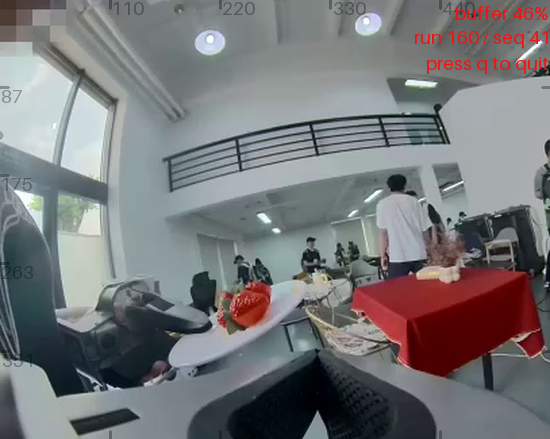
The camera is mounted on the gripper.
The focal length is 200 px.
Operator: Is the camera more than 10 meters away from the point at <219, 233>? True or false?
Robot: false
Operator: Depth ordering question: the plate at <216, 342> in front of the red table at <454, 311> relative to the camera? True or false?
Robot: true
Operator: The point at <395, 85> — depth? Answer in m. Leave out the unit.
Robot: 4.05
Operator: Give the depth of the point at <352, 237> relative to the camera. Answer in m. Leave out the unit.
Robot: 5.55
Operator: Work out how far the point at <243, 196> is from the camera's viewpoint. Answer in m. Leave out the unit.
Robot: 3.83
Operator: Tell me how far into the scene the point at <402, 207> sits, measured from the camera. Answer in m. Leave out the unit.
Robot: 1.64
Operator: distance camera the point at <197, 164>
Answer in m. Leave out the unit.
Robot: 4.16
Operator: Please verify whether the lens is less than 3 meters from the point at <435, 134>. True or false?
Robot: false
